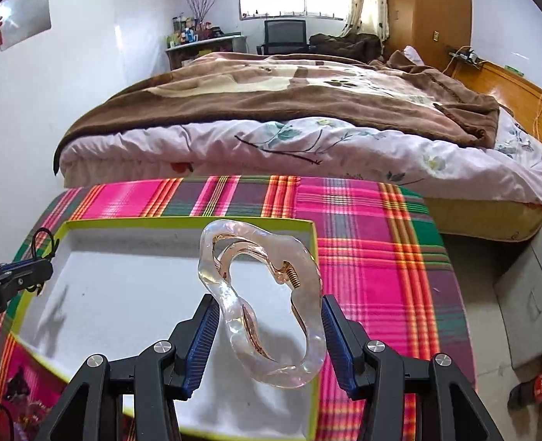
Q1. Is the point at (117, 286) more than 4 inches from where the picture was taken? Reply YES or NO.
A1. YES

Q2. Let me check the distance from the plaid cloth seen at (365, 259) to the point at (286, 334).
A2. 3.7 inches

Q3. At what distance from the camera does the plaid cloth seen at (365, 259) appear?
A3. 7.6 inches

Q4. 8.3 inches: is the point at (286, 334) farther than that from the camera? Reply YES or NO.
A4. NO

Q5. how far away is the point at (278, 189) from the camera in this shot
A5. 10.3 inches

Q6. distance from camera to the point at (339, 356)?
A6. 2.9 inches

